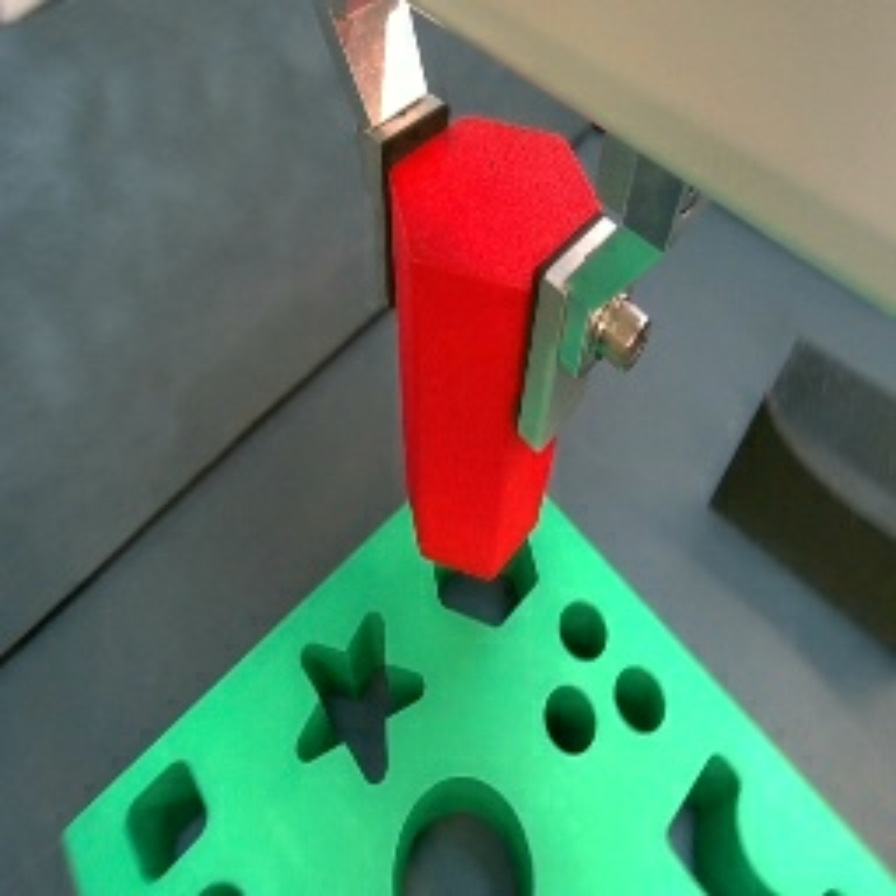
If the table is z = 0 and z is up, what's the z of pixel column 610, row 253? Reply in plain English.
It's 213 millimetres up.
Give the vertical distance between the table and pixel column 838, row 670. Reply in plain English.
It's 0 millimetres up.
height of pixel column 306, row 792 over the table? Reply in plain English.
Its height is 49 millimetres.
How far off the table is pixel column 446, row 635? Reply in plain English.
Its height is 48 millimetres.
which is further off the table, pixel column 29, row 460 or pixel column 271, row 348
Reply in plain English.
Pixel column 29, row 460 is higher.
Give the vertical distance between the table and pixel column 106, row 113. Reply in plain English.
It's 127 millimetres up.
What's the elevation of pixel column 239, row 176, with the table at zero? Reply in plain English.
It's 86 millimetres up.
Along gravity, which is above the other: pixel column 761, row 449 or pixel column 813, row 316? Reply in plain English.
Pixel column 761, row 449 is higher.
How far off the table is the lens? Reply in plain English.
The camera is at 280 millimetres.
